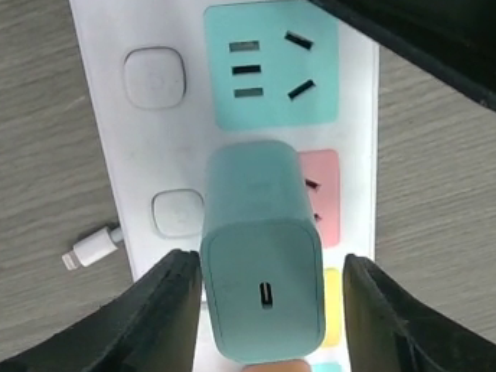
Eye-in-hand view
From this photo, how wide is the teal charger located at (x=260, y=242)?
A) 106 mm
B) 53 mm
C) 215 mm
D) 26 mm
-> D)
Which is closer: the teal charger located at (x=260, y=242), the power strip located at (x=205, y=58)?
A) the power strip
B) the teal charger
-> B)
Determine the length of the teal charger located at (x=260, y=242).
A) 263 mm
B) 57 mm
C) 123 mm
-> B)
